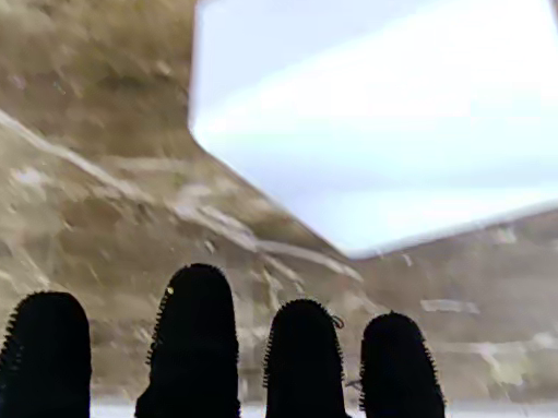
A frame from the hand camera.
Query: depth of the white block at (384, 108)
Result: About 3.8 in.
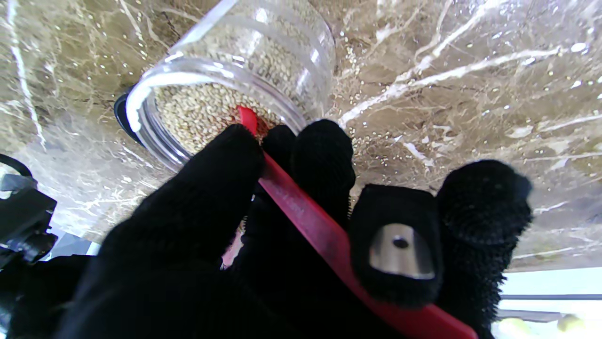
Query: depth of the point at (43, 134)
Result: About 11.4 in.
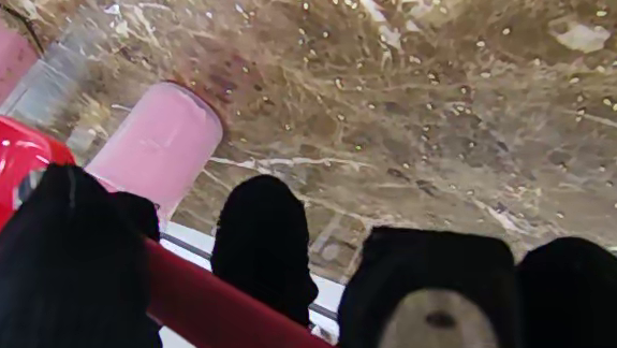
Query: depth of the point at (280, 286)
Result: About 4.9 in.
